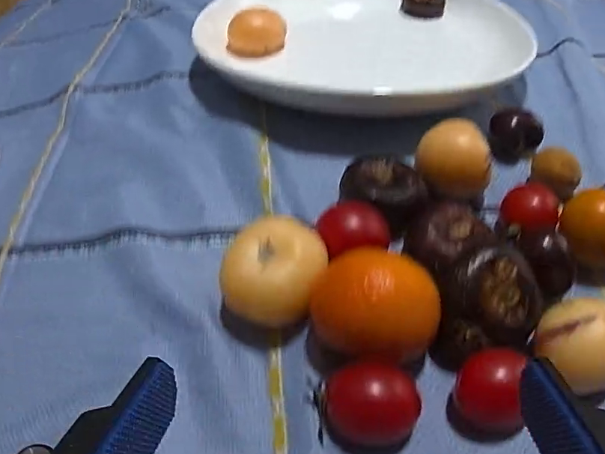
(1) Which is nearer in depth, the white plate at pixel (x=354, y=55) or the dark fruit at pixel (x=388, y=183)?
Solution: The dark fruit
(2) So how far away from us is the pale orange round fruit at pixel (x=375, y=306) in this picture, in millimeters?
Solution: 148mm
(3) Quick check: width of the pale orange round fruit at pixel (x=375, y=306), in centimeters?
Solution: 4.4cm
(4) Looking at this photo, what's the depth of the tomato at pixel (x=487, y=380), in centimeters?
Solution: 14.3cm
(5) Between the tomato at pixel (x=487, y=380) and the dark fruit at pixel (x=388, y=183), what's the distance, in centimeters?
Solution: 10.3cm
